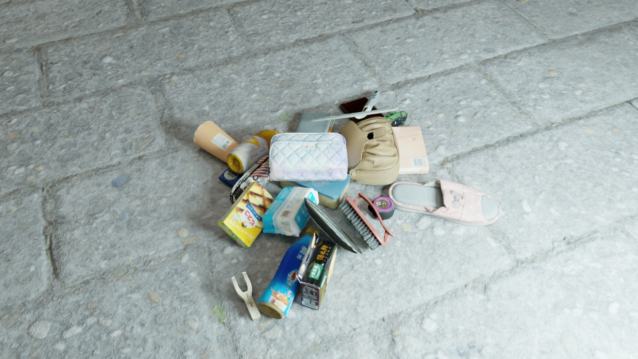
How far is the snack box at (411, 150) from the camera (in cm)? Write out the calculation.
Endpoints: (407, 126), (414, 174)
Actual span ≈ 13.2 cm
Span in the image = √((414 − 407)² + (174 − 126)²) = 49 px
Focal length ≈ 460 px
Distance from the camera = focal length × actual span ÷ span in the image = 460 × 13.2 ÷ 49 = 123.9 cm
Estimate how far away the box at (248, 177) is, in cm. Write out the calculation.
Endpoints: (230, 200), (268, 164)
Actual span ≈ 13.3 cm
Span in the image = √((268 − 230)² + (200 − 164)²) = 52 px
Distance from the camera = focal length × actual span ÷ span in the image = 460 × 13.3 ÷ 52 = 117.7 cm
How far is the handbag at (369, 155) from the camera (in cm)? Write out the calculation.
Endpoints: (374, 116), (373, 185)
Actual span ≈ 17.9 cm
Span in the image = √((374 − 373)² + (185 − 116)²) = 69 px
Distance from the camera = focal length × actual span ÷ span in the image = 460 × 17.9 ÷ 69 = 119.3 cm
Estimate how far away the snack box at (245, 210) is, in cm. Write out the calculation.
Endpoints: (267, 191), (231, 237)
Actual span ≈ 13.9 cm
Span in the image = √((267 − 231)² + (237 − 191)²) = 58 px
Distance from the camera = focal length × actual span ÷ span in the image = 460 × 13.9 ÷ 58 = 110.2 cm
